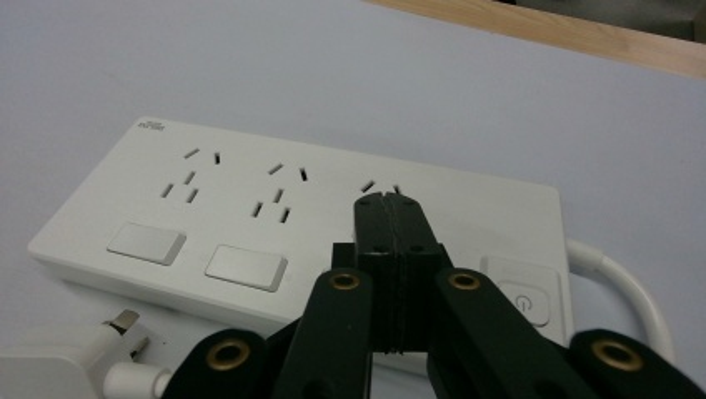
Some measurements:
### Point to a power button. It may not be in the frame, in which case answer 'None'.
(525, 296)

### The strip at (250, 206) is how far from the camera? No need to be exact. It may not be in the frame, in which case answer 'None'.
around 16 centimetres

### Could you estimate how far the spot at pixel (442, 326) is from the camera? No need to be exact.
around 7 centimetres

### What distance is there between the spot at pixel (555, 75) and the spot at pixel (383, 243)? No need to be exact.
around 23 centimetres

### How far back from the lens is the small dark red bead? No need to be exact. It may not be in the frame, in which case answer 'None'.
None

